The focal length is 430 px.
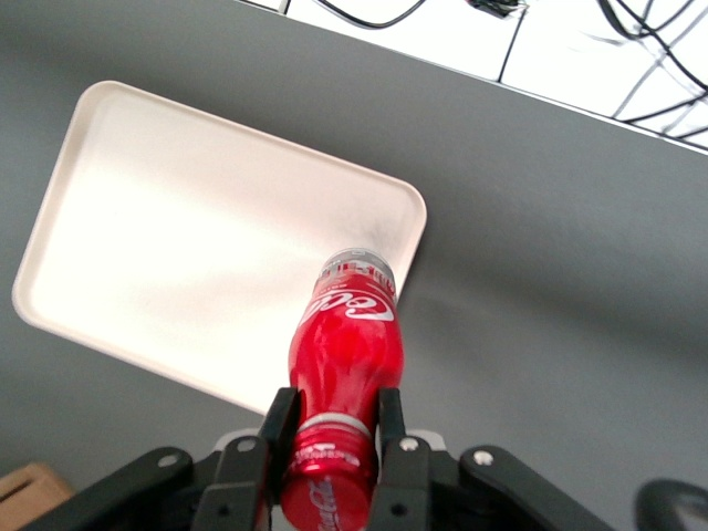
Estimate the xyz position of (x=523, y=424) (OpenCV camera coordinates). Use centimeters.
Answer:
(16.2, 15.6, 41.7)

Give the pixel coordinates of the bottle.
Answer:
(345,343)

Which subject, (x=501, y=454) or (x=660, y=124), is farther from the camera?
(x=660, y=124)

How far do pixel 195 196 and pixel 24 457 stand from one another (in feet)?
1.05

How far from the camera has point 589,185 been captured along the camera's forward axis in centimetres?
41.4

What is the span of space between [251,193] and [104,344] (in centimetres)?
21.4

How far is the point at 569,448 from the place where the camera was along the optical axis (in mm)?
416

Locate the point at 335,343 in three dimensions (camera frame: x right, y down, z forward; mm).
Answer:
(-8, 26, 146)

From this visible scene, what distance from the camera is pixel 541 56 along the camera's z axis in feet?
1.39

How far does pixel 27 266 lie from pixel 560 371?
541mm

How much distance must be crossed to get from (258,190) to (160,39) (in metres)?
0.18

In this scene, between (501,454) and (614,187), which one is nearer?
(501,454)

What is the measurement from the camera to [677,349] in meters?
0.41

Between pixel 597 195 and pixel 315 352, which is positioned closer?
pixel 315 352

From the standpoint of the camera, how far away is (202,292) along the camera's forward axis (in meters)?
0.42

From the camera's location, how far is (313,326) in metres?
0.16

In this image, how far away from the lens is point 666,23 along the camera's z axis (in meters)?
0.42

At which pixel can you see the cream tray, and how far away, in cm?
(166, 220), 42.3 cm

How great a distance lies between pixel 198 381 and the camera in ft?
1.39
